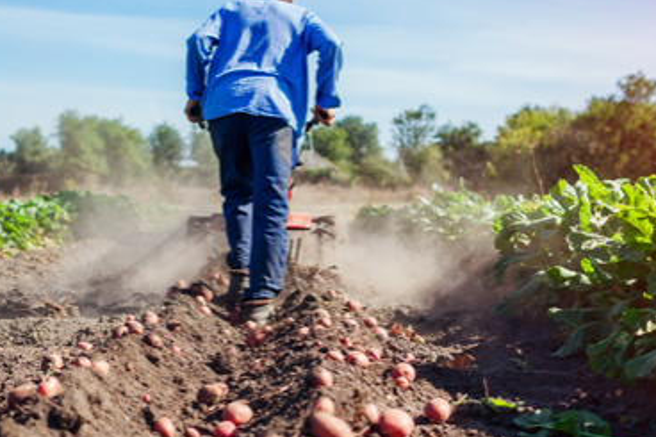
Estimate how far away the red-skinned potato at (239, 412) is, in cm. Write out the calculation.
Endpoints: (221, 414), (253, 414)
Physical span ≈ 12.5 cm
Span in pixels = 253 − 221 = 32 px
Focal length ≈ 600 px
Depth = focal length × physical span / span in pixels = 600 × 12.5 / 32 = 234.4 cm
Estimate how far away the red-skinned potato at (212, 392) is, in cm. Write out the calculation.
Endpoints: (196, 395), (228, 391)
Physical span ≈ 14.6 cm
Span in pixels = √((228 − 196)² + (395 − 391)²) = 32 px
Depth = focal length × physical span / span in pixels = 600 × 14.6 / 32 = 273.8 cm
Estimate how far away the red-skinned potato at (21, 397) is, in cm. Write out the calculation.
Endpoints: (7, 401), (36, 386)
Physical span ≈ 12.9 cm
Span in pixels = √((36 − 7)² + (401 − 386)²) = 33 px
Depth = focal length × physical span / span in pixels = 600 × 12.9 / 33 = 234.5 cm
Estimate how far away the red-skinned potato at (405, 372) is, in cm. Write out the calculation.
Endpoints: (391, 369), (416, 375)
Physical span ≈ 11.9 cm
Span in pixels = √((416 − 391)² + (375 − 369)²) = 26 px
Depth = focal length × physical span / span in pixels = 600 × 11.9 / 26 = 274.6 cm
